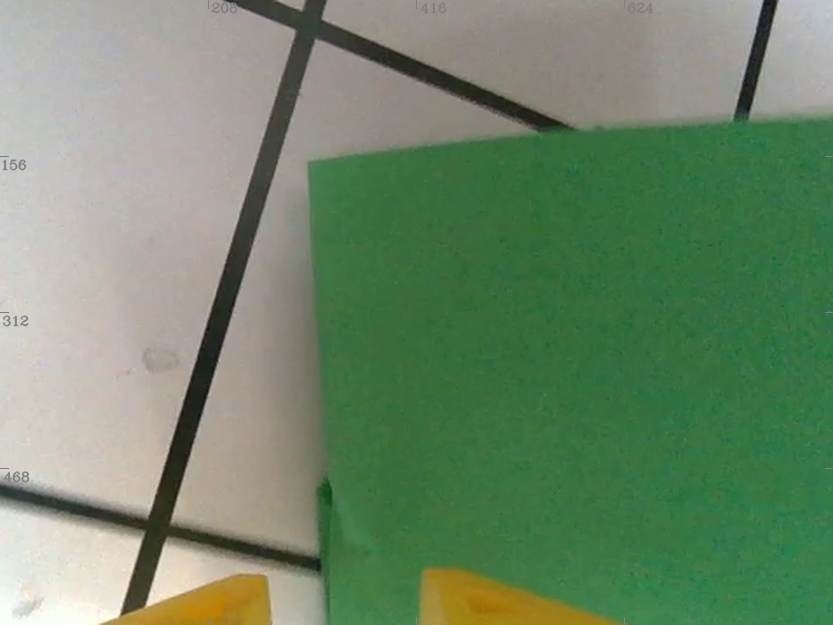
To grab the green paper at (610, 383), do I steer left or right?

Right

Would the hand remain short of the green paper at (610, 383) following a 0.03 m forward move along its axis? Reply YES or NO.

YES

